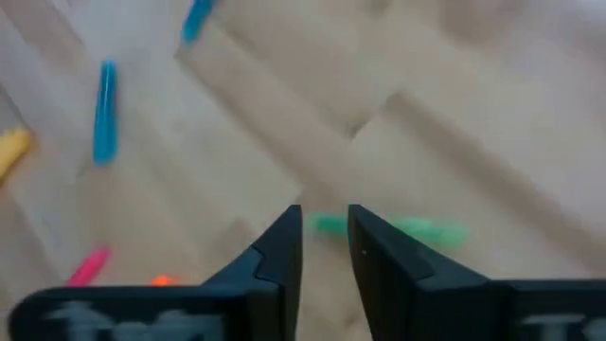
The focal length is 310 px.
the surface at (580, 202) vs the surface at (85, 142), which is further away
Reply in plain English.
In terms of distance to the camera, between the surface at (580, 202) and the surface at (85, 142) the larger belongs to the surface at (85, 142).
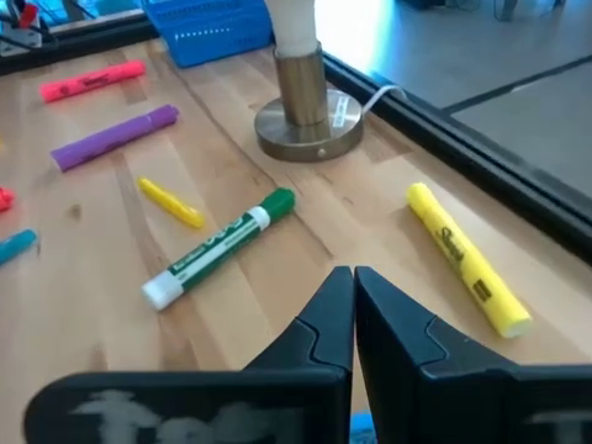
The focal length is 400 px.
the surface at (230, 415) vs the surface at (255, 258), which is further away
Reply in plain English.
In terms of distance to the camera, between the surface at (230, 415) and the surface at (255, 258) the larger belongs to the surface at (255, 258).
